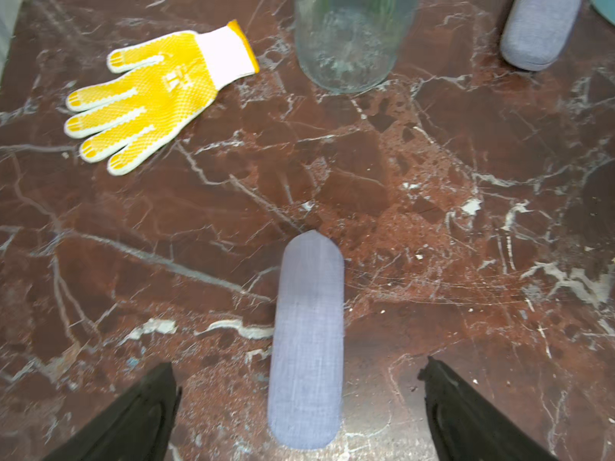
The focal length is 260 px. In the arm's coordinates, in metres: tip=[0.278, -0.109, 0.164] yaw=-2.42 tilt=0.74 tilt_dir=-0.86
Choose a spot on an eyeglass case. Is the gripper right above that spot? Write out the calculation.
Eyeglass case: pixel (306, 339)
Going straight down, the gripper lands at: (299, 337)
Gap right in the picture ~ 0.006 m
Gap up in the picture ~ 0.000 m
Picture right, in the arm's axes = (cos(yaw), sin(yaw)) = (cos(-2.42), sin(-2.42)) = (-0.751, -0.661)
Picture up, in the arm's axes = (-sin(yaw), cos(yaw)) = (0.661, -0.751)
Move = gap right * picture right + gap up * picture up = 0.006 * (-0.751, -0.661) + 0.000 * (0.661, -0.751) = (-0.005, -0.004) m
Goal = tip + move = (0.278, -0.109) + (-0.005, -0.004) = (0.273, -0.113) m
Length of the move = sqrt((-0.005)**2 + (-0.004)**2) = 0.006 m
Lined up (within 0.02 m)? 0.006 < 0.02, so yes
